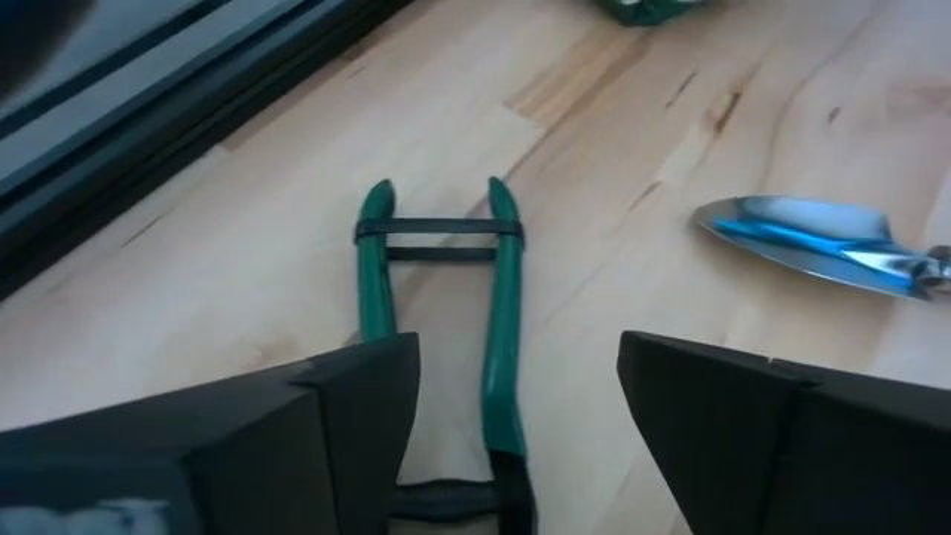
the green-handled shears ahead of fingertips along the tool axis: 0.03 metres
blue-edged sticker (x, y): not in this picture
